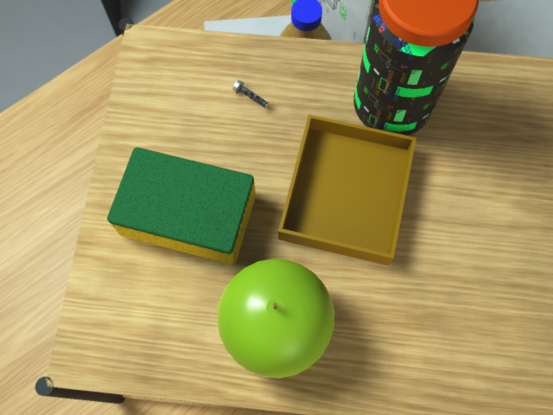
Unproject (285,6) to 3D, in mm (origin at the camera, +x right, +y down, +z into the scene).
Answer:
(12, -270, 797)

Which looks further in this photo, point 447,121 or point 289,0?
point 289,0

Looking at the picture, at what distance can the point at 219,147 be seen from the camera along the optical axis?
49.5cm

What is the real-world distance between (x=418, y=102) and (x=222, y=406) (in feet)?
1.21

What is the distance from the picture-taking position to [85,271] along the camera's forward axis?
18.11 inches

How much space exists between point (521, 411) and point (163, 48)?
0.41 m

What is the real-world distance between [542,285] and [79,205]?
507 millimetres

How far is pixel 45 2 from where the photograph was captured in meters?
1.71

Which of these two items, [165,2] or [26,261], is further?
[165,2]

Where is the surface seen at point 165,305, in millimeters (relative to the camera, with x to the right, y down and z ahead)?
(-84, 75, 451)

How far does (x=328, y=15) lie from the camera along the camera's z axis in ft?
2.30

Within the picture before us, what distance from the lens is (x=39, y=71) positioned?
5.360 feet

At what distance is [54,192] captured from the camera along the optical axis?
2.325 ft

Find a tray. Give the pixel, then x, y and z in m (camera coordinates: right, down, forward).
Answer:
[348, 189], at (0.058, -0.014, 0.478)

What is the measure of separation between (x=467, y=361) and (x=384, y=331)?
0.206 feet

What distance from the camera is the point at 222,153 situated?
49.3 centimetres

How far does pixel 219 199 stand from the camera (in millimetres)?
438

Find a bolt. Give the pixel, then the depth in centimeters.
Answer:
[249, 93], 50.3 centimeters
